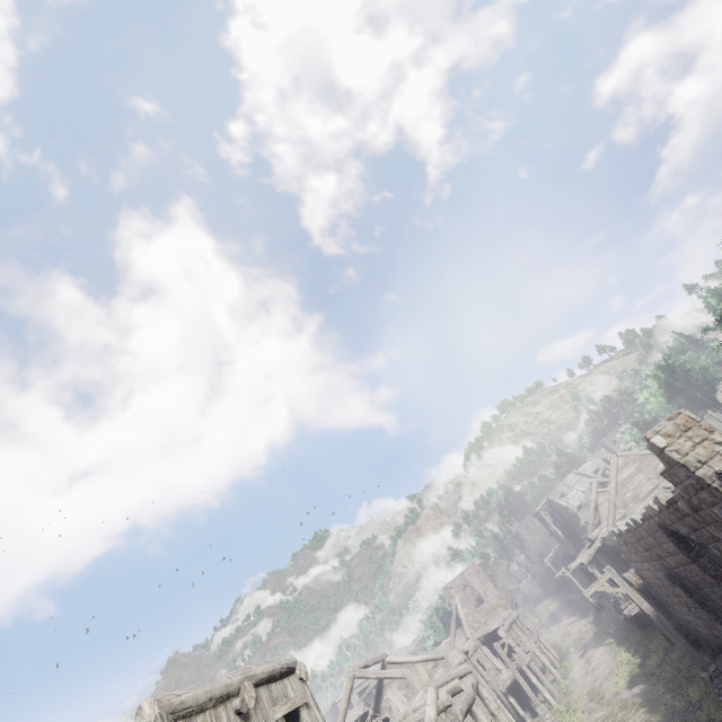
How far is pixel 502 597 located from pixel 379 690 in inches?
1142

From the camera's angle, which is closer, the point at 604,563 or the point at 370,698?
the point at 604,563

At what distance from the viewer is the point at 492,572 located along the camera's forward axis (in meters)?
68.6

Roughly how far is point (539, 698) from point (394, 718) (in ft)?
67.0

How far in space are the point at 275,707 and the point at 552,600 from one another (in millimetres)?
67815

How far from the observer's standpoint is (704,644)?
1648 cm

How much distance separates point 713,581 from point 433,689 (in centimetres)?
1036

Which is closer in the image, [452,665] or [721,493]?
[721,493]

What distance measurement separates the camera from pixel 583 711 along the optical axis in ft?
65.1

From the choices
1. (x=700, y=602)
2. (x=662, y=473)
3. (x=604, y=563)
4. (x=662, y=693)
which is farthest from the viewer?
(x=604, y=563)

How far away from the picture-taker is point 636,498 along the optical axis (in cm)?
2444

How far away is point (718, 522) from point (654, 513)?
95.5 inches

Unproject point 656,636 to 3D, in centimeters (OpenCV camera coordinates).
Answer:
(1611, 1507, 1972)

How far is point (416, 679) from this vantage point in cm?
1828

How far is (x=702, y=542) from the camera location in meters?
11.0

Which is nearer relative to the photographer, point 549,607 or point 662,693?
point 662,693

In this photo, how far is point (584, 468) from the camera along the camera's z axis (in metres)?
44.6

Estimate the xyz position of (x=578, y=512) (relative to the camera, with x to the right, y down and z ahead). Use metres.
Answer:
(23.65, 16.52, 39.31)

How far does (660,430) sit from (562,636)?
148 ft

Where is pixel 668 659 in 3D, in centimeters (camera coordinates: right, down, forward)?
(1545, 1499, 1814)

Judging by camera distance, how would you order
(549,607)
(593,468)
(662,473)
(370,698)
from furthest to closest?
(549,607)
(370,698)
(593,468)
(662,473)

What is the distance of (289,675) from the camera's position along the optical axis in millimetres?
8836

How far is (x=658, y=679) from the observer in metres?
17.2
